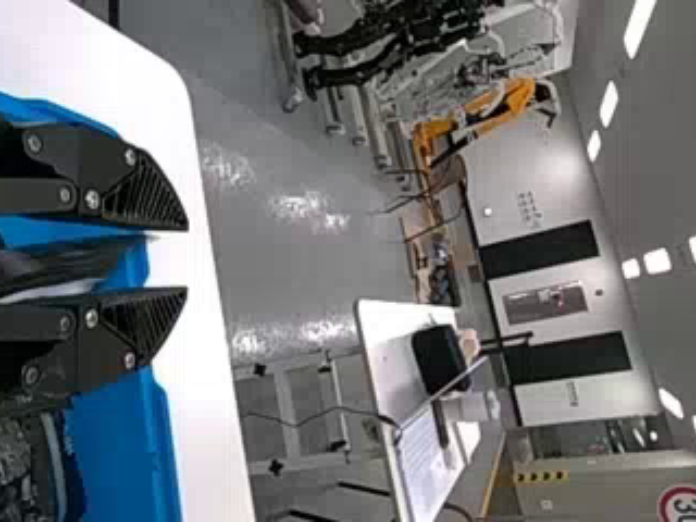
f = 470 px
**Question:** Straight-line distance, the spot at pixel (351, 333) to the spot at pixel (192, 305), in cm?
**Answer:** 250.1cm.

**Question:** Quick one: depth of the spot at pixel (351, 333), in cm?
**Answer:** 296.4cm.

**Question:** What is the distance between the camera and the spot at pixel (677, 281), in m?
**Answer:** 5.836m.

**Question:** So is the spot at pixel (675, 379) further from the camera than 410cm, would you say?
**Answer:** Yes.

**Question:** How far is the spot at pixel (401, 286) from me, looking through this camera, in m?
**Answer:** 4.216m.

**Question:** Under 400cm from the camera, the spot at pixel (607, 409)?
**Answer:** No.

